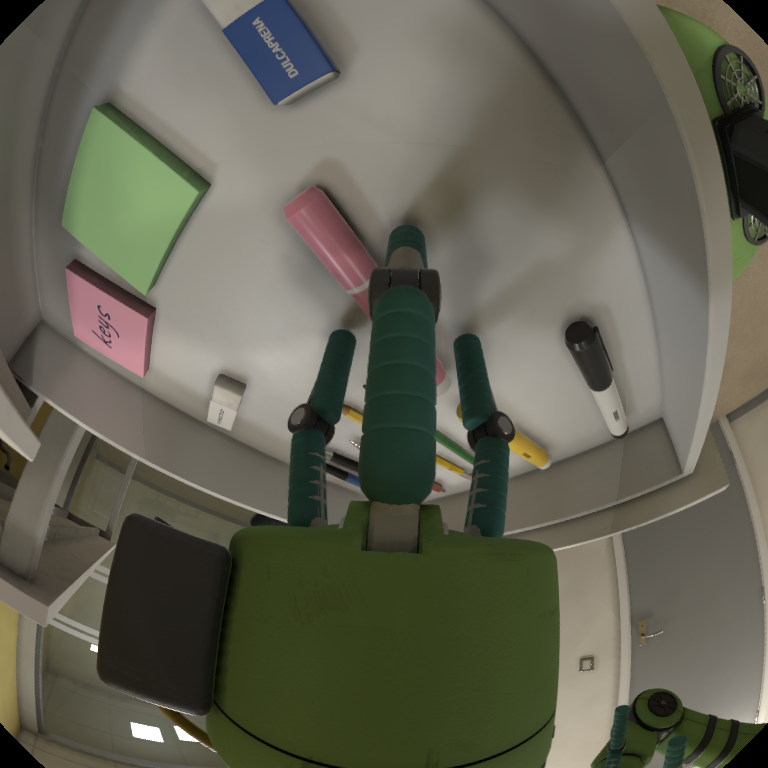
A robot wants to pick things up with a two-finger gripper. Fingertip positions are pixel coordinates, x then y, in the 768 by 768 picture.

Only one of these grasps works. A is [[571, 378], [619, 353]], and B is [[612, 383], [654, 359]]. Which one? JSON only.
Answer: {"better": "A", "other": "finger_hits_object"}

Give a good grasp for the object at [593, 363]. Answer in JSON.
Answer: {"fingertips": [[579, 398], [625, 375]]}

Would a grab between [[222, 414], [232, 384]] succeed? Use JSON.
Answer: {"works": false, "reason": "too_narrow"}

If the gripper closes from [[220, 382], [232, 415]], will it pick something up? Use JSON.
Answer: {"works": false, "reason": "too_narrow"}

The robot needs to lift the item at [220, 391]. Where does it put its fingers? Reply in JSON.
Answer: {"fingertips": [[200, 389], [252, 411]]}

